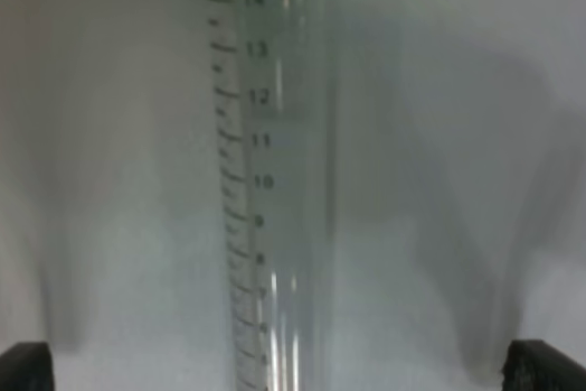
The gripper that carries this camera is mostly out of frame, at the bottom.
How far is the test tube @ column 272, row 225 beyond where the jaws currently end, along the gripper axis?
~0.009 m.

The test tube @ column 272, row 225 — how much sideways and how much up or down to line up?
0.000 m right, then 0.027 m up.

